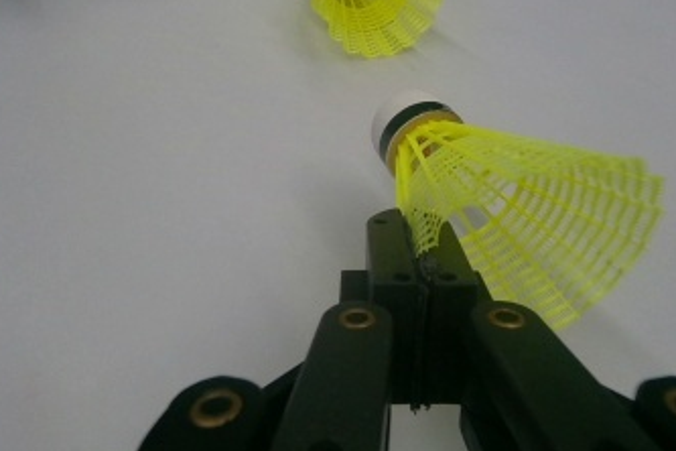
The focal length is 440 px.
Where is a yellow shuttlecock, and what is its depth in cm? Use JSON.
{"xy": [378, 9], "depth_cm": 24.2}
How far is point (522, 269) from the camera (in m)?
0.137
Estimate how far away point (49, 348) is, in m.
0.127
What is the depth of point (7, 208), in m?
0.155
